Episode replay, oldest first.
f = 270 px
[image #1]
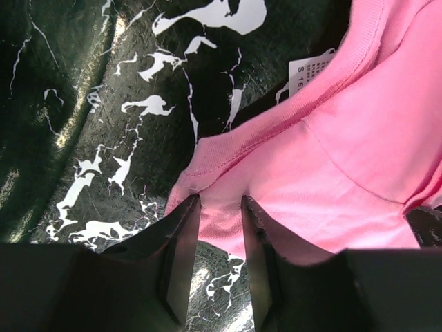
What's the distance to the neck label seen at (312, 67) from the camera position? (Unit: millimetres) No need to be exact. 130
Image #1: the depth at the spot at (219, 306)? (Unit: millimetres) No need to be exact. 198
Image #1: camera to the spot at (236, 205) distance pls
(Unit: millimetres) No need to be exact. 151
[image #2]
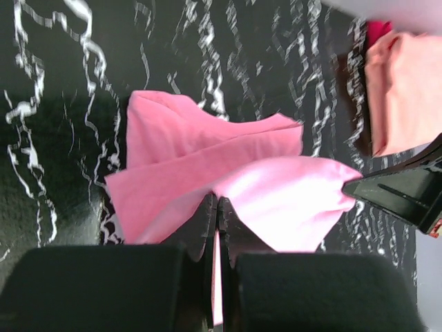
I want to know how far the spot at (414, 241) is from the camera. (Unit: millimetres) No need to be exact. 663
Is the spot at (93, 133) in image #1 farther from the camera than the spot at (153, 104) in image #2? No
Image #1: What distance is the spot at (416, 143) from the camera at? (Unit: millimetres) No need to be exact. 150
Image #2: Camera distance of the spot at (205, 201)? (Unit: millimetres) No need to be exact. 134
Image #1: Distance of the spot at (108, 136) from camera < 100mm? No
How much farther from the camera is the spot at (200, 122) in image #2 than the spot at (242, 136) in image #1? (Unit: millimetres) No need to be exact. 170
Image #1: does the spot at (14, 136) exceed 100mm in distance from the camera Yes
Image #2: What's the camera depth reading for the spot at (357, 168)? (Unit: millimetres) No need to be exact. 506
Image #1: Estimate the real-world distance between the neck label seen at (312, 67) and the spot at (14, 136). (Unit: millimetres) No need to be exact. 144
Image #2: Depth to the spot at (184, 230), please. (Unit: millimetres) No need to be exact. 95
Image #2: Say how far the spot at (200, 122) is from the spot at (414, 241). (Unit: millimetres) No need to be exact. 662
